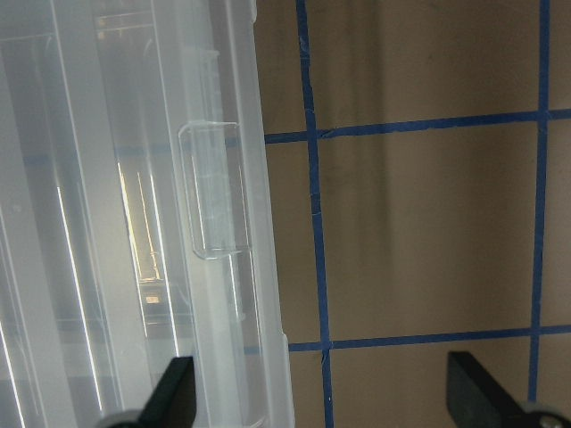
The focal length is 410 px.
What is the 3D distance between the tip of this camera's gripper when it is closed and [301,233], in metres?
0.29

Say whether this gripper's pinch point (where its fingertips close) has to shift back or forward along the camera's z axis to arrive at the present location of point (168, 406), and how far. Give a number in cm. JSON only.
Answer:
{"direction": "back", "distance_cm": 4.6}

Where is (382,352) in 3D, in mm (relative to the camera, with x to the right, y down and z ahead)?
(109, 160, 478)

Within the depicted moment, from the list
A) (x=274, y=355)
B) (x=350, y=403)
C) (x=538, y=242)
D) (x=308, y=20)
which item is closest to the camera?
(x=274, y=355)

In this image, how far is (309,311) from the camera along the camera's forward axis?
0.47 m

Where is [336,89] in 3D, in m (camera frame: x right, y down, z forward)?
(0.050, -0.127, 0.423)

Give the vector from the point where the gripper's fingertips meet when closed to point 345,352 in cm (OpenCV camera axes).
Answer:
(5.6, 10.3, 31.9)

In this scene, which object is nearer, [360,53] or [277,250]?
[360,53]

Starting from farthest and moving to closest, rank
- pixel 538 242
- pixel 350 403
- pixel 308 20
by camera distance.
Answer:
pixel 350 403 > pixel 538 242 > pixel 308 20

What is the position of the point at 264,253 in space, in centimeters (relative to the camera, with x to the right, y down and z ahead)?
(-1.5, 2.5, 26.5)

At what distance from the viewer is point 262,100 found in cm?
42.5

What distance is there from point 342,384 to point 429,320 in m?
0.13

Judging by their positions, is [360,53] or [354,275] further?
[354,275]

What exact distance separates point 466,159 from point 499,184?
0.04 m

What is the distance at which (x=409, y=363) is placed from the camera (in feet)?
1.58

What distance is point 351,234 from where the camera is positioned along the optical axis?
1.482 feet

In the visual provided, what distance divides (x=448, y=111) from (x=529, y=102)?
8.3 cm

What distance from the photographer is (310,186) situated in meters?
0.44

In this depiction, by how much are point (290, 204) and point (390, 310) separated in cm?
16.6

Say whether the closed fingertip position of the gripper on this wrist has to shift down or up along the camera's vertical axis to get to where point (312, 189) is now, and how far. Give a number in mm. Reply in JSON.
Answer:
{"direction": "up", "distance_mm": 84}

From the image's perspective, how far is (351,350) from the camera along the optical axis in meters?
0.48

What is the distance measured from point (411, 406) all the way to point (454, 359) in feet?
1.33

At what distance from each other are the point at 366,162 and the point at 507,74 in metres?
0.17

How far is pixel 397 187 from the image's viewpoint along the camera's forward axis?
44.1 centimetres

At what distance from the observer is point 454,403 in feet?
0.46

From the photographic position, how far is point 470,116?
0.42 meters

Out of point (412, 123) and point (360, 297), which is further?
point (360, 297)
